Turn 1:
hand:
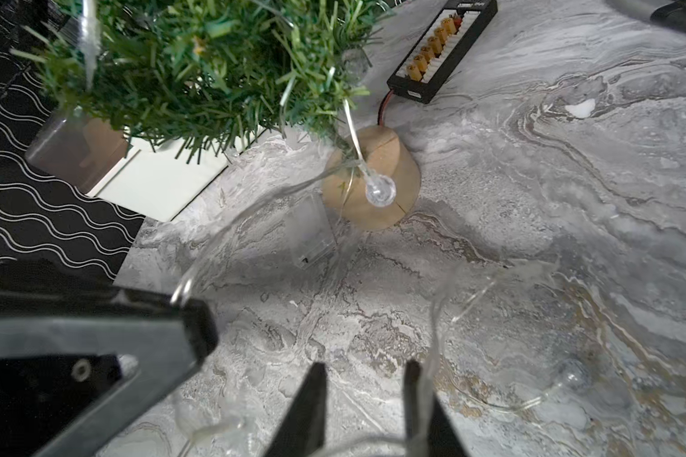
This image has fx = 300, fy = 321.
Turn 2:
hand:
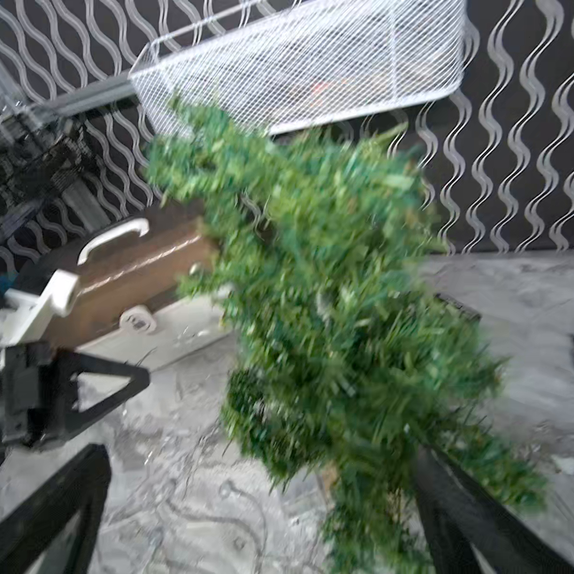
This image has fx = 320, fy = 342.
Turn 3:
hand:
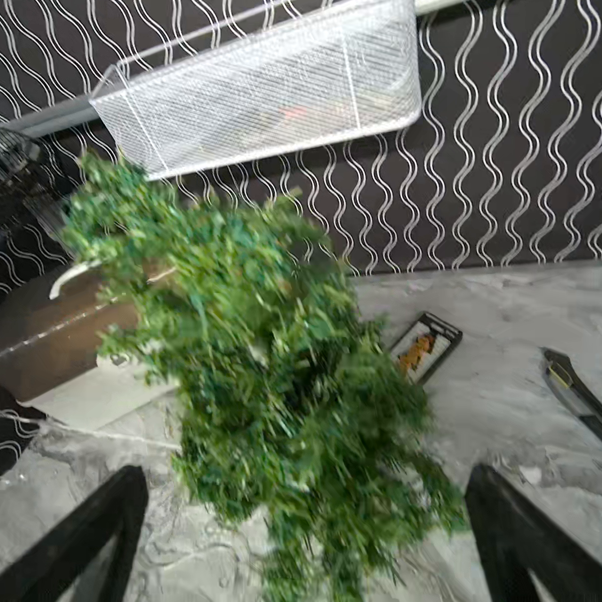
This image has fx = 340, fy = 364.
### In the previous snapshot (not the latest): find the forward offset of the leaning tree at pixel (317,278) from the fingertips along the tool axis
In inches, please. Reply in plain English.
Close to 3.5 inches.

